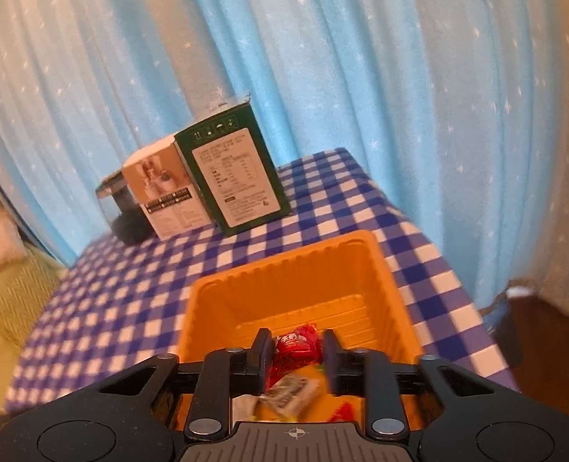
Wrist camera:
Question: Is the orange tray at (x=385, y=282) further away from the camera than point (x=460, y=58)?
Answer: no

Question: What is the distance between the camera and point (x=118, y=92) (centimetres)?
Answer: About 77.2 centimetres.

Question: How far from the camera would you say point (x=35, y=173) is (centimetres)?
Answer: The camera is 105.7 centimetres from point (x=35, y=173).

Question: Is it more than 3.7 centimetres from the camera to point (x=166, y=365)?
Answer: yes

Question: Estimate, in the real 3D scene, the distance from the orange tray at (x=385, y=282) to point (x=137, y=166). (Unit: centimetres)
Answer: Roughly 51.5 centimetres.

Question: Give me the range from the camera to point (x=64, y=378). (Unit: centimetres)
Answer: Maybe 38.5 centimetres.

